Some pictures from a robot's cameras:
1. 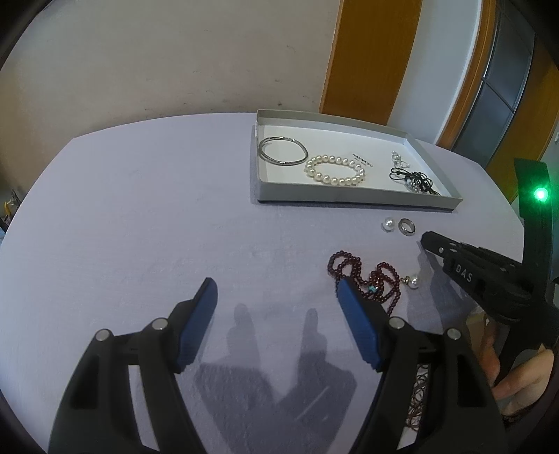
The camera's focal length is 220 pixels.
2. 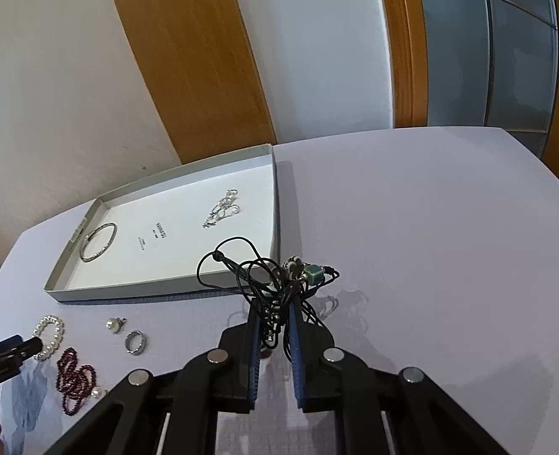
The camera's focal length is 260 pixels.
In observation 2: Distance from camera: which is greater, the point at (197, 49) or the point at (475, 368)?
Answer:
point at (197, 49)
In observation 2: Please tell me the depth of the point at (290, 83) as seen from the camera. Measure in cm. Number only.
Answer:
33.8
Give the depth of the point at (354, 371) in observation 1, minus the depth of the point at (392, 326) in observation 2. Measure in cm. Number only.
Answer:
-2.9
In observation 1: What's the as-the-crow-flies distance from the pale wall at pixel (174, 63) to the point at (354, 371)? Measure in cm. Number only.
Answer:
51.6
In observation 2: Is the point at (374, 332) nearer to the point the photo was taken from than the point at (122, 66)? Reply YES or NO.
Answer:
YES
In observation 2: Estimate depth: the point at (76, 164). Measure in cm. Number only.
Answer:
40.2
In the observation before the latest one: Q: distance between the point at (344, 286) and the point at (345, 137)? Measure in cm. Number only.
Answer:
30.9
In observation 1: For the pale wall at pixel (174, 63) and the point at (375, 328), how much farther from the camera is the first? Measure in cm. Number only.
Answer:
20.9
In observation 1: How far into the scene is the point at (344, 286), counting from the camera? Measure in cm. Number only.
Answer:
10.9
